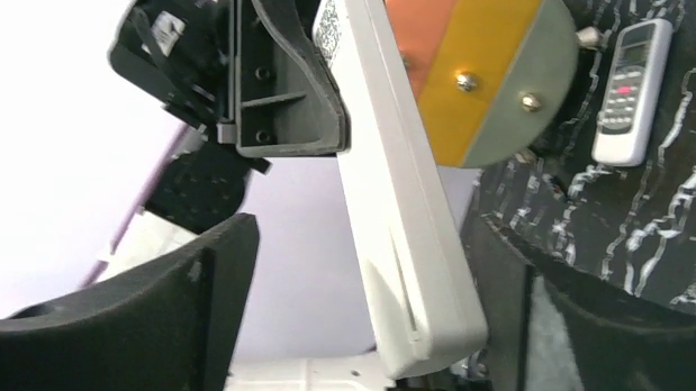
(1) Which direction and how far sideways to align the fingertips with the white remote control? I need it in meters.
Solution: 0.226 right
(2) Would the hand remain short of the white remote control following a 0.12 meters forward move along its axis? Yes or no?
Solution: yes
